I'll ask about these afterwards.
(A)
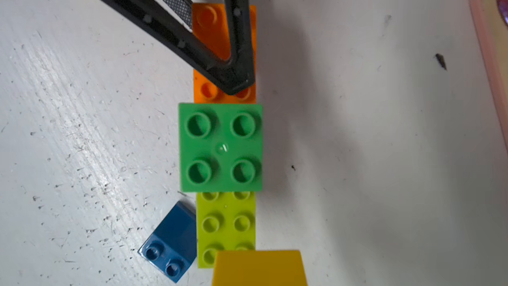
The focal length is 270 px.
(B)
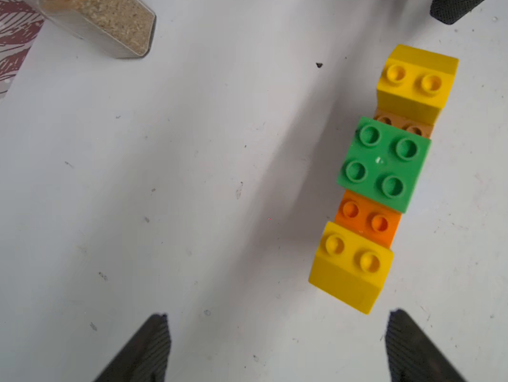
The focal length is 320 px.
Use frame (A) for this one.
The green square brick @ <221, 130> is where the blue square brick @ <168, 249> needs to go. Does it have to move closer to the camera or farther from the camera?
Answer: closer
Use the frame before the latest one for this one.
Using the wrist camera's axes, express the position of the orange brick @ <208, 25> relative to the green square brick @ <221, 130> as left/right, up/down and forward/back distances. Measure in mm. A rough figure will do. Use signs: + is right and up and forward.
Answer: [-8, 49, 14]
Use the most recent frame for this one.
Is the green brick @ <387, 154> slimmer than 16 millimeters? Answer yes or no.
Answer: No
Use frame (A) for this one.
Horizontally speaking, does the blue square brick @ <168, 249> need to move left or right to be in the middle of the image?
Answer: right
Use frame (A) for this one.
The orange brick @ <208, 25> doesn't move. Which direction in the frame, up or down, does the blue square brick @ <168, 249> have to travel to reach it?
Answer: up
